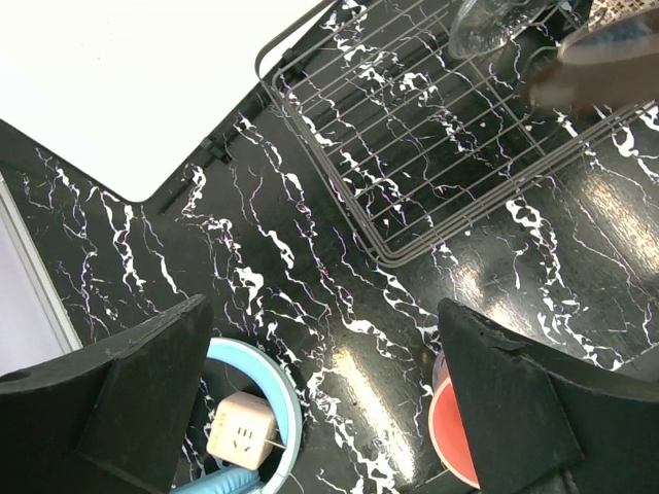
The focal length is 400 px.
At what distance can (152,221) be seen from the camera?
513mm

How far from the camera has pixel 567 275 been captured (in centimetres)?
42.0

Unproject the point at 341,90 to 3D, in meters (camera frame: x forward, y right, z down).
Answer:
(0.489, 0.013, -0.196)

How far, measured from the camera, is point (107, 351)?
0.087 metres

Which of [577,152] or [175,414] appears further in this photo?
[577,152]

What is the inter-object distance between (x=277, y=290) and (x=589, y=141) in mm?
384

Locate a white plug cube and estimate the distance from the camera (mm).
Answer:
(240,430), 404 mm

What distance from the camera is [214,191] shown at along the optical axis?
0.503 meters

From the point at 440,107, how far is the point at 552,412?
0.445 m

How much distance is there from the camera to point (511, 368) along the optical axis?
0.298ft

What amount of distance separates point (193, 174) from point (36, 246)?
24.4 centimetres

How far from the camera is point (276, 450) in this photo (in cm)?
43.7

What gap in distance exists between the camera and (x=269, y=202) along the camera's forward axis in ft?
1.602

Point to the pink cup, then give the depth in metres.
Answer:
(454, 432), 0.274 metres

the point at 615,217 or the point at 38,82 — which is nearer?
the point at 38,82

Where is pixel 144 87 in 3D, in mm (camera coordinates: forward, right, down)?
(426, -199, -174)

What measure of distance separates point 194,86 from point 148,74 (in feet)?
0.158

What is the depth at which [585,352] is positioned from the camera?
0.409 metres

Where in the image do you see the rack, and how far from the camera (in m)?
(443, 133), 0.460 m
